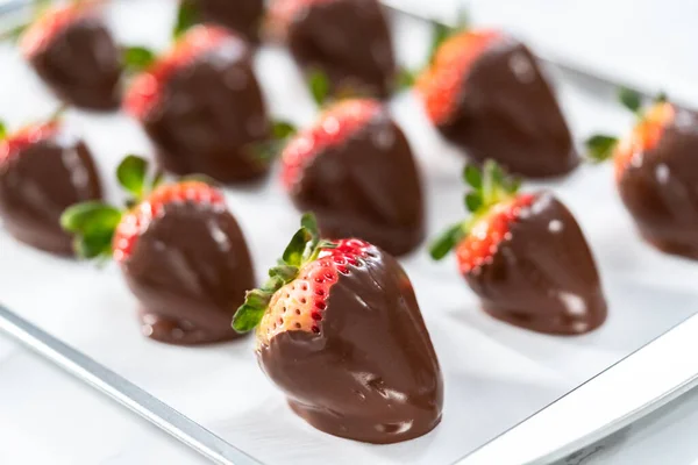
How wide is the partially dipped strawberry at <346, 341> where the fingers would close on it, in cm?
3.1
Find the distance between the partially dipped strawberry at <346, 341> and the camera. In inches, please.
14.5
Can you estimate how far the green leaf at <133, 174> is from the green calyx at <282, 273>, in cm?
6.3
